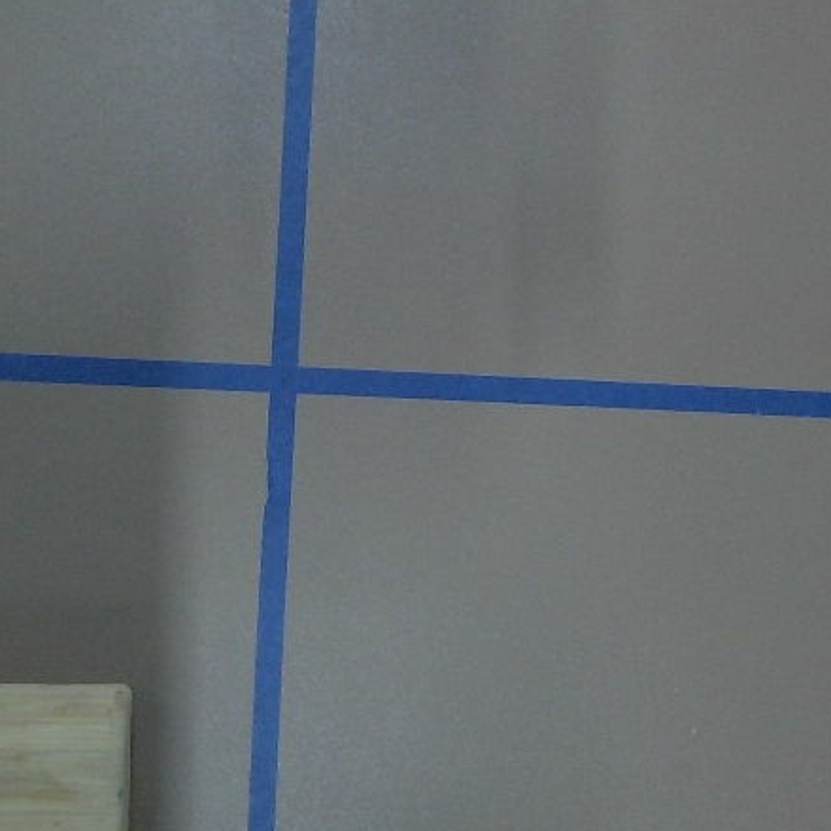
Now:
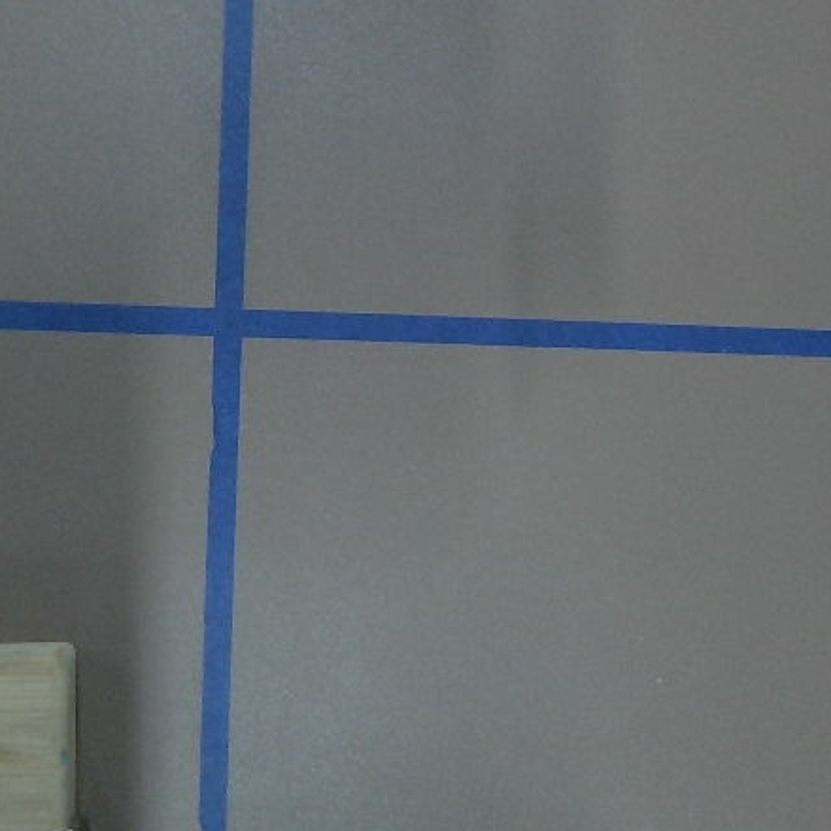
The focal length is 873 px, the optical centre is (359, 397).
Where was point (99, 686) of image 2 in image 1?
[153, 727]
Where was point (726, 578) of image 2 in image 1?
[758, 632]
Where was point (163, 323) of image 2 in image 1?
[221, 380]
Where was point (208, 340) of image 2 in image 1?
[264, 396]
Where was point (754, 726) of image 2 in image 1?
[785, 776]
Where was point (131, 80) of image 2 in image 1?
[195, 149]
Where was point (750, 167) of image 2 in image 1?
[783, 236]
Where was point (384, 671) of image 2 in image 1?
[427, 717]
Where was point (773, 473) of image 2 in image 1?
[804, 530]
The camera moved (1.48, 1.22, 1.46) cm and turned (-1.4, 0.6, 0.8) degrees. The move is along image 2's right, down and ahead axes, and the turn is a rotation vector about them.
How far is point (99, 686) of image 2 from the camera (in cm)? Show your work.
Match in image 1: (153, 727)
Lens distortion: small
Corrected for the turn = (153, 727) rotated by (1.4, -0.6, -0.8) degrees = (150, 707)
Parallax in x = 150 − 99 = 51 px
Pixels from centre = 150 − 359 = -209 px
Depth = (focal length × move right − pixels from centre × move ahead) / parallax = (873 × 1.48 − (-209) × 1.46) / 51 = (1292.04 − (-305.14)) / 51 = 1597.18 / 51 = 31.3 cm
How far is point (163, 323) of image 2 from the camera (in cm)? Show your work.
Match in image 1: (221, 380)
Lens distortion: small
Corrected for the turn = (221, 380) rotated by (1.4, -0.6, -0.8) degrees = (211, 361)
Parallax in x = 211 − 163 = 48 px
Pixels from centre = 211 − 359 = -148 px
Depth = (focal length × move right − pixels from centre × move ahead) / parallax = (873 × 1.48 − (-148) × 1.46) / 48 = (1292.04 − (-216.08)) / 48 = 1508.12 / 48 = 31.4 cm
